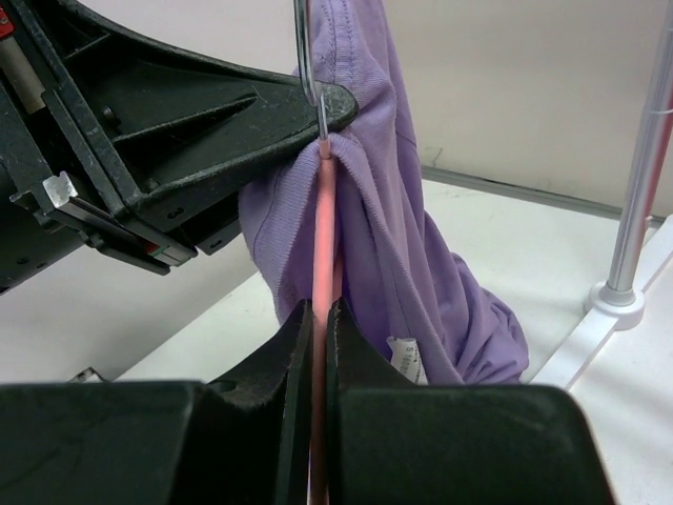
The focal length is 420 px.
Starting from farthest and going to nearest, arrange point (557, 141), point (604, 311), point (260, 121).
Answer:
point (557, 141) → point (604, 311) → point (260, 121)

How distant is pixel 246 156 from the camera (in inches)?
5.28

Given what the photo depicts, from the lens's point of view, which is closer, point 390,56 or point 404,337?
point 404,337

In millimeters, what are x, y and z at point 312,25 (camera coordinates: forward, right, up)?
(160, -10, 89)

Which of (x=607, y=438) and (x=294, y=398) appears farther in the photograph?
(x=607, y=438)

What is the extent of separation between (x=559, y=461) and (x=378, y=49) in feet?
0.59

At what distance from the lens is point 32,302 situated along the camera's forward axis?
0.62 meters

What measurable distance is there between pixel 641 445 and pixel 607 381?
0.229 ft

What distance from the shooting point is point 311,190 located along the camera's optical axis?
13.6 cm

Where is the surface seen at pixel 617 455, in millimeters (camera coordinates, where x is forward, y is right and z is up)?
(380, 259, -185)

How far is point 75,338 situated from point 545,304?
72.4 cm

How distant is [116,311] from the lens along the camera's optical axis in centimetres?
70.6

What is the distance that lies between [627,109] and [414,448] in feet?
2.29

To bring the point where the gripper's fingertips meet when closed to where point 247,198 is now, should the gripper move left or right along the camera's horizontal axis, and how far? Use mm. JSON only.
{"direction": "left", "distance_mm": 28}

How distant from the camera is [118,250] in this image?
0.440 feet

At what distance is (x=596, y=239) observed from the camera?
23.75 inches

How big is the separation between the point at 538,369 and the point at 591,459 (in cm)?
49.6

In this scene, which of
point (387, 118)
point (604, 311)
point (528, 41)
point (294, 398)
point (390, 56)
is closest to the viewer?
point (294, 398)

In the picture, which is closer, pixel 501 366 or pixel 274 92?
pixel 274 92

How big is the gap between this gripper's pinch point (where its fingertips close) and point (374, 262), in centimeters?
2.7

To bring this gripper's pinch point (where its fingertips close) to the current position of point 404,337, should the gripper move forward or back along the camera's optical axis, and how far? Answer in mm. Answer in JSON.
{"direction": "forward", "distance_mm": 22}

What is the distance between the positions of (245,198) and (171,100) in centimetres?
4.1

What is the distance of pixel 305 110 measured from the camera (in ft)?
0.48

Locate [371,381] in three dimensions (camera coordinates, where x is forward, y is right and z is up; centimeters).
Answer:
(7.9, 0.6, -2.4)

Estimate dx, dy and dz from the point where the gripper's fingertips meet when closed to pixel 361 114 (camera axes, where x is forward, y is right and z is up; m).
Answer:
(0.009, 0.014, 0.073)

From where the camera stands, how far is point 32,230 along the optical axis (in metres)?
0.14

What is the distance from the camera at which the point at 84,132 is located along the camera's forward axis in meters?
0.12
